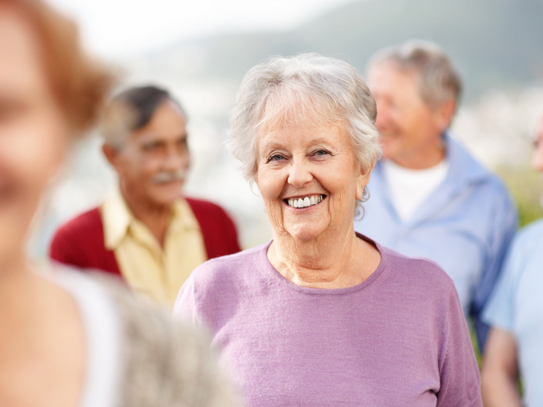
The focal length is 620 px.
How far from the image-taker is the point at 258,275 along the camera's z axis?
1873 millimetres

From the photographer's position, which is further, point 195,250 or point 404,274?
point 195,250

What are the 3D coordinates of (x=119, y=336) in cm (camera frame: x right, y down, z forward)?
(-20, 17, 81)

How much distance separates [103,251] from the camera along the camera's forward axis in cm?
265

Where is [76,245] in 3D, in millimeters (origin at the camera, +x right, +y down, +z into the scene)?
(-834, 181, 2618)

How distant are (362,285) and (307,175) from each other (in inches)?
14.2

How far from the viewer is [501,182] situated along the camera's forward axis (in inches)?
120

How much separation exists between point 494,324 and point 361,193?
3.79 feet

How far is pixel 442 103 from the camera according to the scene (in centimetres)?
323

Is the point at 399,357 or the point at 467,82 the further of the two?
the point at 467,82

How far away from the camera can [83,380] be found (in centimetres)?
78

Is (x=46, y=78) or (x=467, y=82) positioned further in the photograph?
(x=467, y=82)

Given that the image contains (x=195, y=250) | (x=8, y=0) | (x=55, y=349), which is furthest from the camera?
(x=195, y=250)

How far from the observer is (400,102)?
320 centimetres

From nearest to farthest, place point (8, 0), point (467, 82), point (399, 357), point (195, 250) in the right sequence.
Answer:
point (8, 0) → point (399, 357) → point (195, 250) → point (467, 82)

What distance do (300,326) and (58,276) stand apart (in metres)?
0.99

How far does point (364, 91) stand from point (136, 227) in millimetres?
1292

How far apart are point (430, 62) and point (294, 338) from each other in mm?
2006

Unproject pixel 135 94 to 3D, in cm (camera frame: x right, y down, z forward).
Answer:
(-61, -49, 277)

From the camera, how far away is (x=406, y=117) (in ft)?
10.4

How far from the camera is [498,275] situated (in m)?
2.93

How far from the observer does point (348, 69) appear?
191cm

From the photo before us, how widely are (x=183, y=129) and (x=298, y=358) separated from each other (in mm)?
1481
